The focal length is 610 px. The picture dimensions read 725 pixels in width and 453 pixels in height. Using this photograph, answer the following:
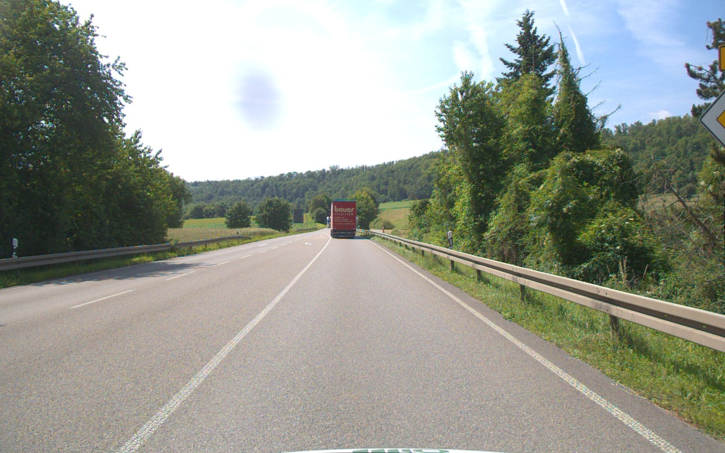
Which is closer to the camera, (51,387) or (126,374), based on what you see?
(51,387)

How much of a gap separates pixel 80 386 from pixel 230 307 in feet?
18.3

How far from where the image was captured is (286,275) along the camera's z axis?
1865 cm

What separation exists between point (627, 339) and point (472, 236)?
83.1 feet

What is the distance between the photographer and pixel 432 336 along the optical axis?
8.47 metres

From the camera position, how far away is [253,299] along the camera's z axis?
40.7ft

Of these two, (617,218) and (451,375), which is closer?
(451,375)

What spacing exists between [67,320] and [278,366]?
5.12 m

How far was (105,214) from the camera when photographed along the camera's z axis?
105 ft

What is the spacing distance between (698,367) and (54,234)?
22.6m

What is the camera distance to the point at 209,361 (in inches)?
266

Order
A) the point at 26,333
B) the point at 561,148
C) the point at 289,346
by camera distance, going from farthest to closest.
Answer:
1. the point at 561,148
2. the point at 26,333
3. the point at 289,346

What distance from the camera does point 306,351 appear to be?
750 centimetres

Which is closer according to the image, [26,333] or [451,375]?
[451,375]

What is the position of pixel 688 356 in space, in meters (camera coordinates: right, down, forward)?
(3.40, 1.35, 6.48)

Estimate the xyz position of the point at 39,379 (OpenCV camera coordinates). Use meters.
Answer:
(-3.26, 1.48, 6.05)

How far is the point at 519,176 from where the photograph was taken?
28.5 m

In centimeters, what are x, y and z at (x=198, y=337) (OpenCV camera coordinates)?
(-229, 148, 825)

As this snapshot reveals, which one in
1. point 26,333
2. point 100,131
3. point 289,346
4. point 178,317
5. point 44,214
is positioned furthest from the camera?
point 100,131

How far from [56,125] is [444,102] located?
1756cm

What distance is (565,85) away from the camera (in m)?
28.9

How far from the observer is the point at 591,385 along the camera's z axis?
19.4 feet

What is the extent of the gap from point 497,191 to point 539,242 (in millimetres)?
5551
